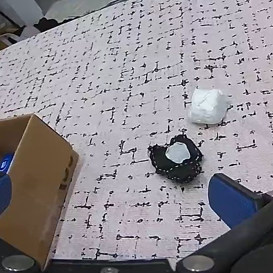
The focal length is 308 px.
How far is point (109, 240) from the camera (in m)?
0.310
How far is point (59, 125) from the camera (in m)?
0.496
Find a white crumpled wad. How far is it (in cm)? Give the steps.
Pixel: (207, 105)
Opposite edges: (190, 104), (227, 110)
Span in the image = sqrt((227 - 190)^2 + (110 - 104)^2) = 37 px
Physical span ≈ 4.5 cm
Distance = focal length * physical span / span in the image = 308 * 4.5 / 37 = 37.5 cm
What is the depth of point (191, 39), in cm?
47.5
